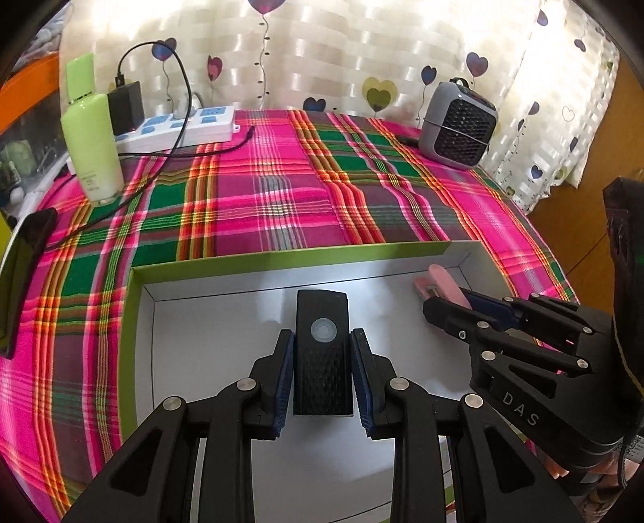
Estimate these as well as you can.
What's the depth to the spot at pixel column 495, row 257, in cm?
21.9 cm
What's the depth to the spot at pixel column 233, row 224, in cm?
17.7 cm
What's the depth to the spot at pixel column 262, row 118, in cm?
30.8 cm
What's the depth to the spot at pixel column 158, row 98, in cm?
28.1 cm
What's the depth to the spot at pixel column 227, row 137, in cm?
24.8 cm
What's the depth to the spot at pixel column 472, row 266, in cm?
17.9 cm
